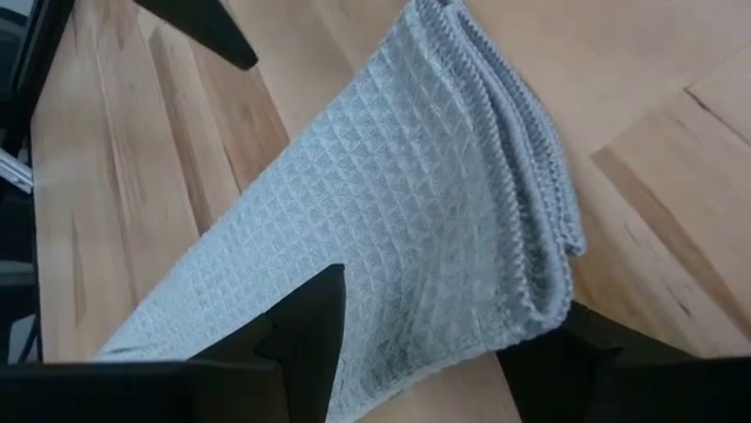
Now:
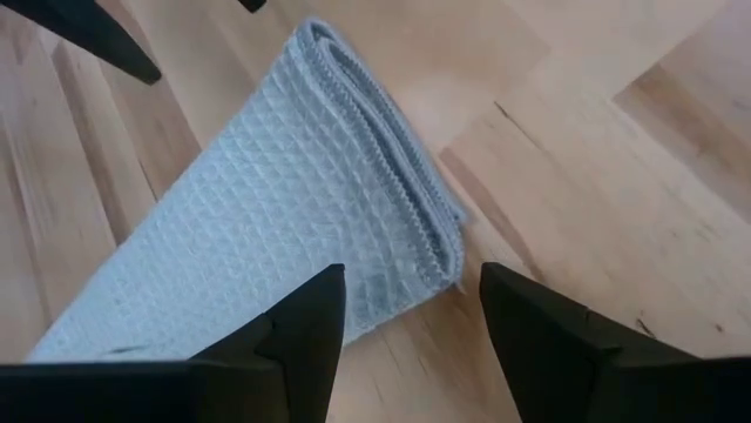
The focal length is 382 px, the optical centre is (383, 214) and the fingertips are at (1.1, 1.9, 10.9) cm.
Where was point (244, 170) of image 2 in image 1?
[340, 162]
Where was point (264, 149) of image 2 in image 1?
[364, 137]
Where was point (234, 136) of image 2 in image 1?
[331, 123]
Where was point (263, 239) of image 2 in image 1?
[356, 242]
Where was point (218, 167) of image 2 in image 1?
[311, 157]
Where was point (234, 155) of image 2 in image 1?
[329, 144]
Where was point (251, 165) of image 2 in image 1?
[348, 155]
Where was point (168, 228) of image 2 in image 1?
[252, 221]
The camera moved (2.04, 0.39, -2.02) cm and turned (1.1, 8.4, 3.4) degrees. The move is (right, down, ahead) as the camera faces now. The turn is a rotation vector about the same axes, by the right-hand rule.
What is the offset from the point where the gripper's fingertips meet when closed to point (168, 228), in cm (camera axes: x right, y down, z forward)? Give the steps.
Same point in image 1: (252, 221)
Lens distortion: small, but the shift is too small to rely on once the turn is undone
Depth by eye ≈ 16.9 cm
Right of the camera = (x − centre x) × depth ÷ focal length = (168 − 383) × 16.9 ÷ 382 = -9.5 cm
Down from the camera = (y − centre y) × depth ÷ focal length = (228 − 214) × 16.9 ÷ 382 = 0.6 cm
Offset = (right, down, depth) − fingertips = (-9.5, 0.6, 16.9) − (1.1, 1.9, 10.9) = (-10.6, -1.3, 6.0) cm
Between the fingers? no
